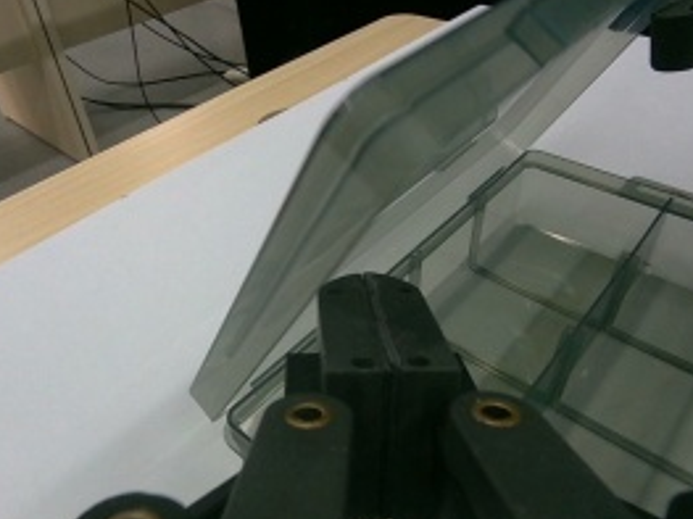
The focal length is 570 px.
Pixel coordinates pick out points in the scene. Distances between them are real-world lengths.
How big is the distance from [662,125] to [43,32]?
156.8 cm

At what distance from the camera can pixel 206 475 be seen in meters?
0.20

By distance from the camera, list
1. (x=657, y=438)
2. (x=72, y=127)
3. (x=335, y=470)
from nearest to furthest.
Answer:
(x=335, y=470) → (x=657, y=438) → (x=72, y=127)

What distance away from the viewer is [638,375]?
0.23 meters

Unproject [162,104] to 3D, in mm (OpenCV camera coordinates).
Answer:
(-622, -522, 1904)

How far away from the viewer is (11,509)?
0.19m

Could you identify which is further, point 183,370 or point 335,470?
point 183,370

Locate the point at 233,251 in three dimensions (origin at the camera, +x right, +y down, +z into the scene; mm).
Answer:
(-60, -4, 298)

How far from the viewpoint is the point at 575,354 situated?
0.761ft

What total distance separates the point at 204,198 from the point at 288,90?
20.2 cm

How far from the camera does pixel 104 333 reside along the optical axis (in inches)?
9.94

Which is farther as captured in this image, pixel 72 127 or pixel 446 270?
pixel 72 127

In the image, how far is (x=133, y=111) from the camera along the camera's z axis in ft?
6.20

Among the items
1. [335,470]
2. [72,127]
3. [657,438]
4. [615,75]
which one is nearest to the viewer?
[335,470]

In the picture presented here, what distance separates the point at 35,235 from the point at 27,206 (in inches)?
1.48

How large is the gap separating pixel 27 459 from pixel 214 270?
12.0cm

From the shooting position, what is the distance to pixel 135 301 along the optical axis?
0.27m

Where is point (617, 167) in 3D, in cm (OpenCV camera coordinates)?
(16.4, -5.6, 35.6)

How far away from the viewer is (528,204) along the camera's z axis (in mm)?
291

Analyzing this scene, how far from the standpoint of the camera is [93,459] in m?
0.20

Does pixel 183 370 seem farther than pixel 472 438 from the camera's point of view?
Yes

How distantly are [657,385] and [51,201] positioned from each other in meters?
0.37

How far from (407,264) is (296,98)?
11.74 inches
